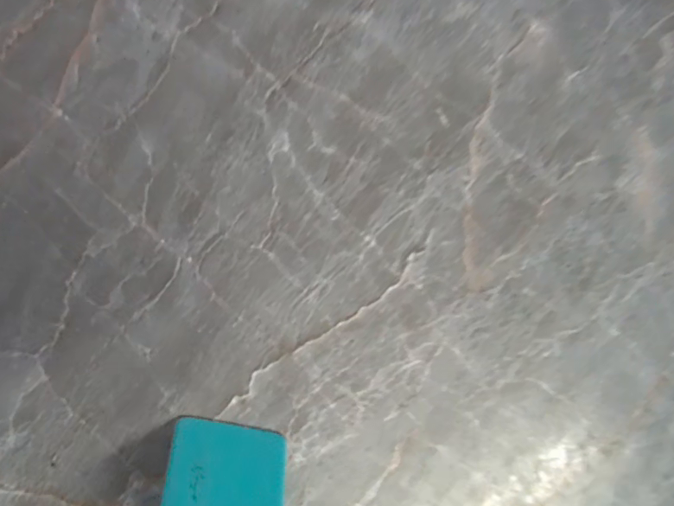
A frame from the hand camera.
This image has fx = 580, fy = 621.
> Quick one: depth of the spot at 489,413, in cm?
16.0 cm
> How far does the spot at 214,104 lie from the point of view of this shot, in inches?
5.6 in
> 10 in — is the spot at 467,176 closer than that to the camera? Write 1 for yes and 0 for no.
1
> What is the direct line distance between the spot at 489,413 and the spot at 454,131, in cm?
6.9 cm
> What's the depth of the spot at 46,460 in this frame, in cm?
13.3 cm
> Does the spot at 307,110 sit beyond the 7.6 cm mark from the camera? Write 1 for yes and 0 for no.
1
